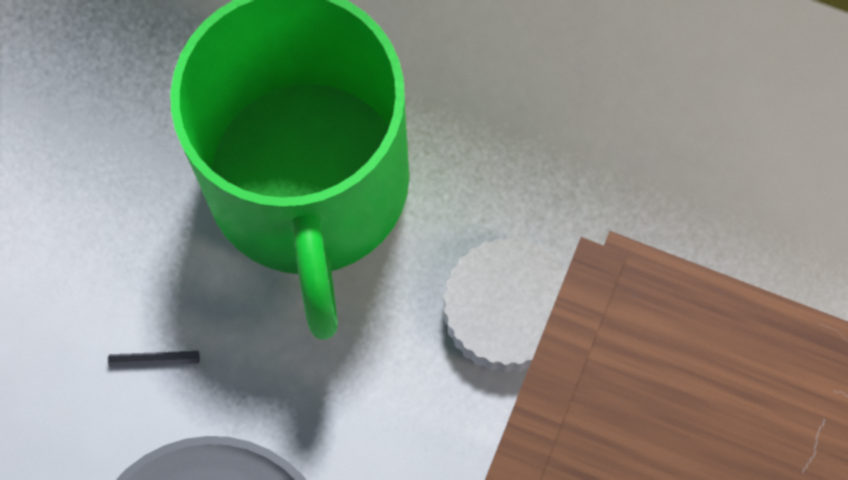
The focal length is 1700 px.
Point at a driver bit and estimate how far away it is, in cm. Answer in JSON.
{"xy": [153, 358], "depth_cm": 64.6}
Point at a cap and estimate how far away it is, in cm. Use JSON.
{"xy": [501, 302], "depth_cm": 63.8}
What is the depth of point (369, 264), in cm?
65.9
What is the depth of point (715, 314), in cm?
33.9
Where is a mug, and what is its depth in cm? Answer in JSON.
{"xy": [296, 136], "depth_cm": 67.0}
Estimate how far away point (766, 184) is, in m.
0.666
